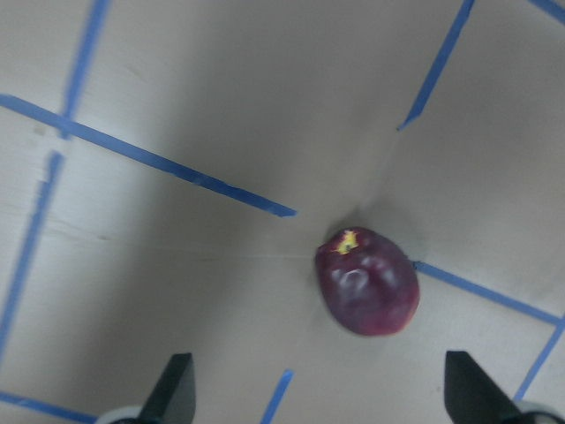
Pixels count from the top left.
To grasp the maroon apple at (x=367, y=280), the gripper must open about eight centimetres.
